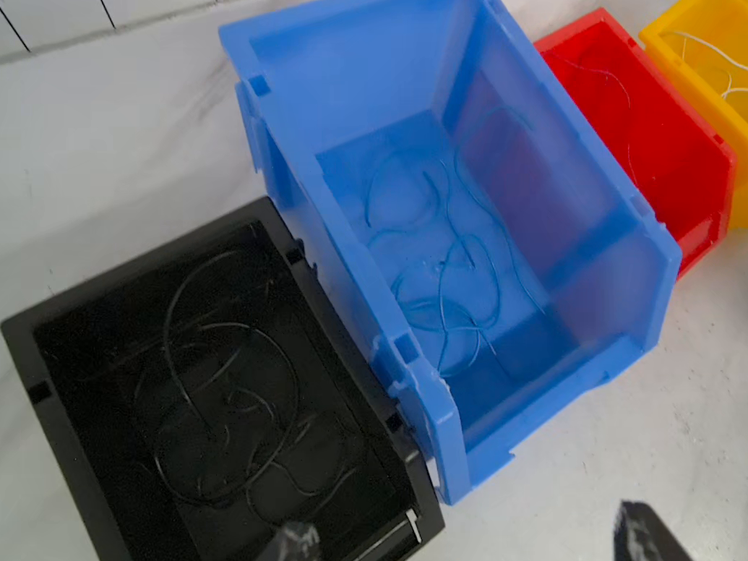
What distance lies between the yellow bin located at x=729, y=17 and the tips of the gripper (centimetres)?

The gap is 44.8 cm.

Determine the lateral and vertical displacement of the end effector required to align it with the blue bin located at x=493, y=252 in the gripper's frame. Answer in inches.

Aligning the claw with the blue bin located at x=493, y=252 in the gripper's own frame takes 1.6 in to the right and 2.4 in down.

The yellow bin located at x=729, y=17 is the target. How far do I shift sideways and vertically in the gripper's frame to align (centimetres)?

The alignment correction needed for the yellow bin located at x=729, y=17 in gripper coordinates is 23.5 cm to the right and 7.5 cm up.

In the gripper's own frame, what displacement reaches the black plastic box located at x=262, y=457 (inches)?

Measured from the fingertips in the gripper frame, the black plastic box located at x=262, y=457 lies 3.8 in to the left, 4.8 in down and 5.2 in forward.

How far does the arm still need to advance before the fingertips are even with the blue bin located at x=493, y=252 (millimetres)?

246 mm more.

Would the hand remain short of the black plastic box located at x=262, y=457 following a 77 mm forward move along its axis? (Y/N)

Y

